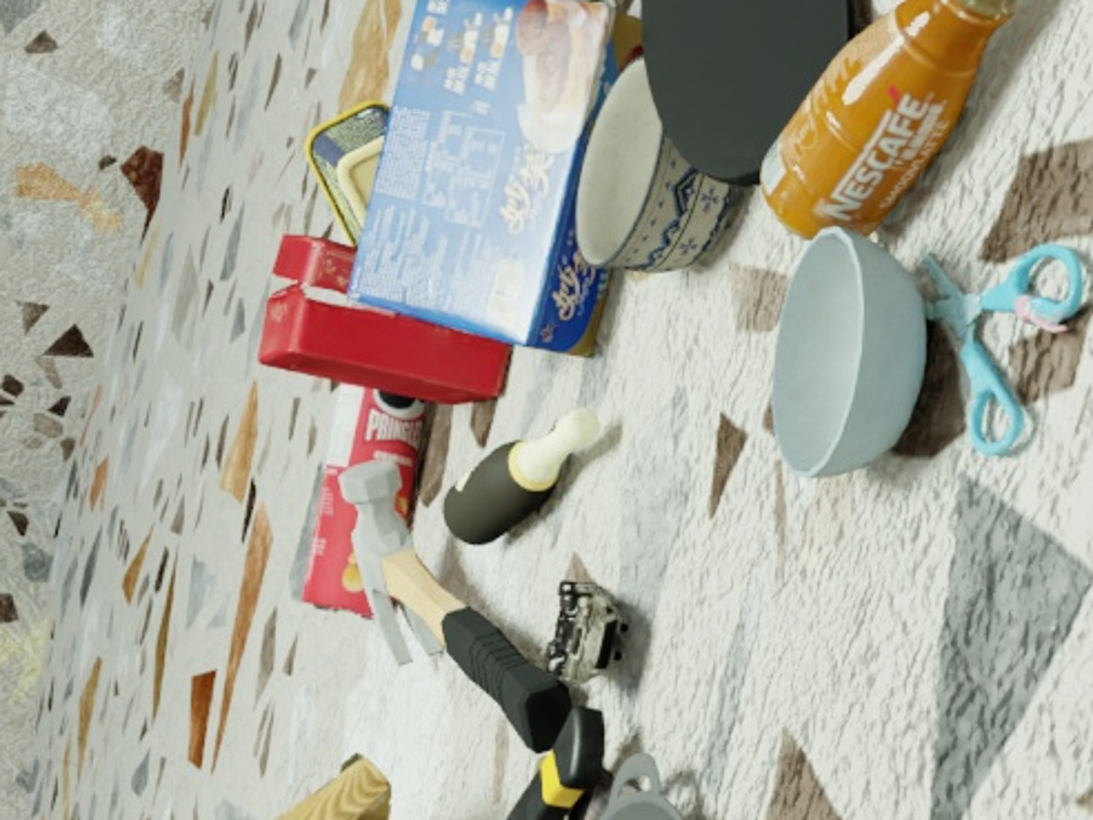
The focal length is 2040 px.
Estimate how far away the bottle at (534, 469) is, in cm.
123.4
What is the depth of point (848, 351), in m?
0.838
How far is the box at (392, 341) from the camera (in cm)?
141.0
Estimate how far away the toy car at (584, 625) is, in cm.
110.4
